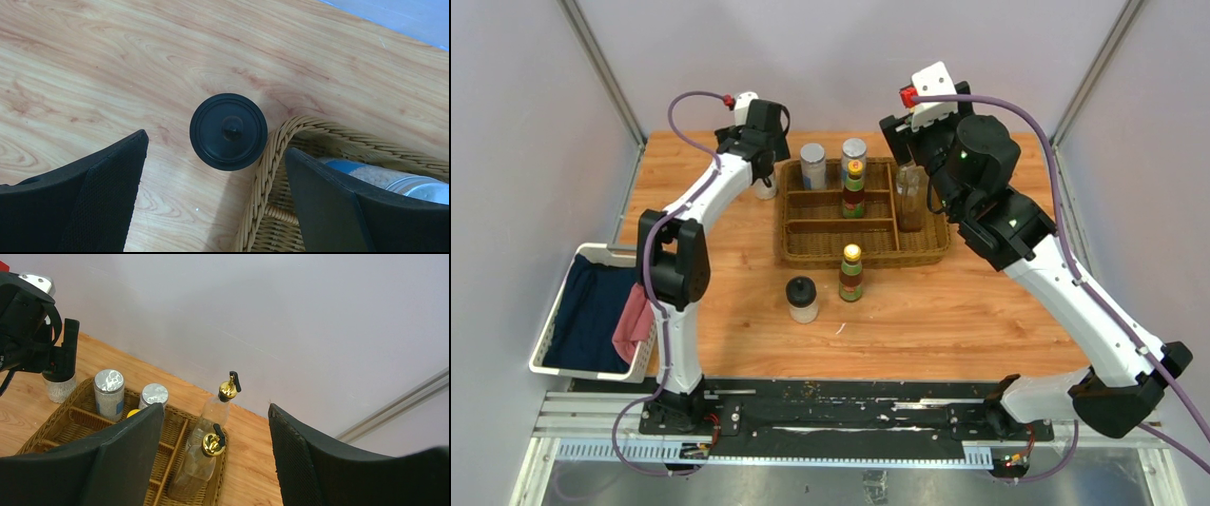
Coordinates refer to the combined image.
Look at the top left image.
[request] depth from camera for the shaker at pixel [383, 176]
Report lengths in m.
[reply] 0.166 meters
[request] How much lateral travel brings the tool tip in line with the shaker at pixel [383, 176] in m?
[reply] right 0.117 meters
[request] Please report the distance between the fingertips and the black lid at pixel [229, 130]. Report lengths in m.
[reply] 0.036 meters
